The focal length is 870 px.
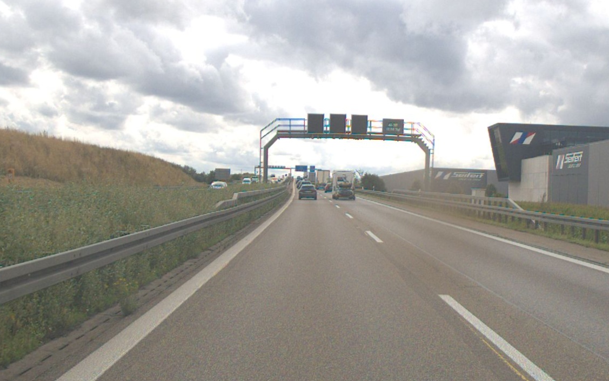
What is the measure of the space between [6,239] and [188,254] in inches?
353

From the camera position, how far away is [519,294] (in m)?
12.8

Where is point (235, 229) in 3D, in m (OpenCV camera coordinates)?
(-2.18, 1.16, 27.65)

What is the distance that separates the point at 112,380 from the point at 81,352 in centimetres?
136

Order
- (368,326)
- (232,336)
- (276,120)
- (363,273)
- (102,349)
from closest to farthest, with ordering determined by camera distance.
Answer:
(102,349) → (232,336) → (368,326) → (363,273) → (276,120)

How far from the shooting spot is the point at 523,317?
10.5 metres

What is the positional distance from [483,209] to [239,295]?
34.1m

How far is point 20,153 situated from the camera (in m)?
78.9

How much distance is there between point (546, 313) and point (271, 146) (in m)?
63.1

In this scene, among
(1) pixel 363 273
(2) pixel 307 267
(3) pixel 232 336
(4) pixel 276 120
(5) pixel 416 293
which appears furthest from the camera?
(4) pixel 276 120

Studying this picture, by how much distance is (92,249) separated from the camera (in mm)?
10173

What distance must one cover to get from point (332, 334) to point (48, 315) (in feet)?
9.45

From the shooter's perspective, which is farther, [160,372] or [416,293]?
[416,293]

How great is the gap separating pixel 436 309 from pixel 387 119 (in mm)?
62640

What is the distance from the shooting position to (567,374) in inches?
283

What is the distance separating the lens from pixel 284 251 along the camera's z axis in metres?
20.9

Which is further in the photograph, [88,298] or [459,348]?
[88,298]

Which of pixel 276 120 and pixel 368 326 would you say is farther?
pixel 276 120

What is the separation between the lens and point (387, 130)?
240ft

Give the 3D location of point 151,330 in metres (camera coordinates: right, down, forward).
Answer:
(-1.65, 1.44, 9.49)

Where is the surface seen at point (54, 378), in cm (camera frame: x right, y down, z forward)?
(-202, 145, 717)

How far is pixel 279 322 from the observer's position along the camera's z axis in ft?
33.2

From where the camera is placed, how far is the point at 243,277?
1485 centimetres
